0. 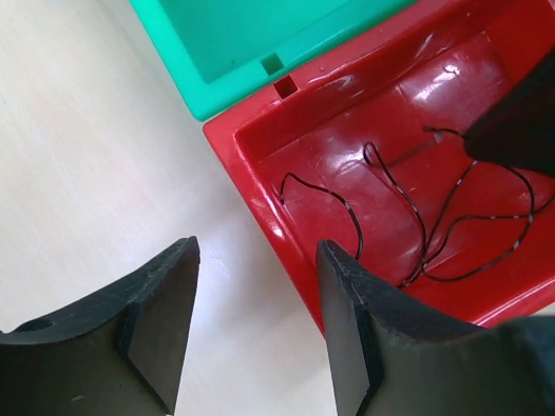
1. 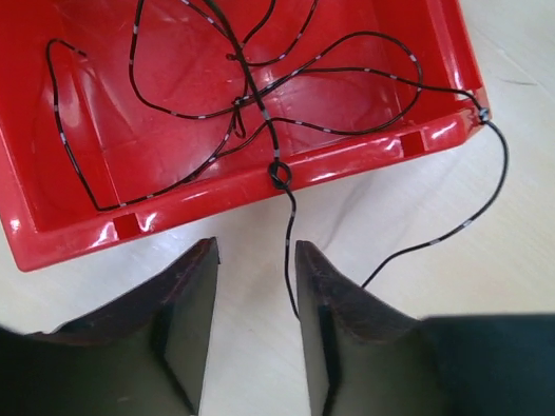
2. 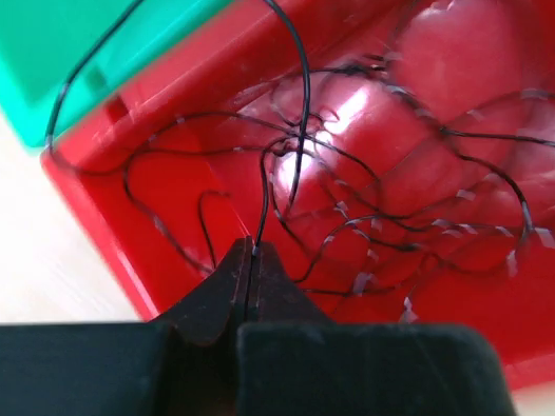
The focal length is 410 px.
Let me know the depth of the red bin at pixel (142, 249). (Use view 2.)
13.1 centimeters.
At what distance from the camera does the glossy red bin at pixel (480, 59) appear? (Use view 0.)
22.1 centimeters.
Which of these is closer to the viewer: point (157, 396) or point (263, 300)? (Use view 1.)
Point (157, 396).
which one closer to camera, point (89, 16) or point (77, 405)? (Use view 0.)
Point (77, 405).
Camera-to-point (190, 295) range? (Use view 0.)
13.7 centimeters.
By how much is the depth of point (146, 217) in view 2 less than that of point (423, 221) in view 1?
6.8 centimeters.
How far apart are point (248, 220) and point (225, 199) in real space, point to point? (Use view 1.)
7.9 centimeters.
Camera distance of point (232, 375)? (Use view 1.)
20.8 centimeters.
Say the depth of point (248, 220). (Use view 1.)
20.1 centimeters.
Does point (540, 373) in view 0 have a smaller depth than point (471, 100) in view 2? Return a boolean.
True
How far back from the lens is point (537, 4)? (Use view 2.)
13.9 centimeters.
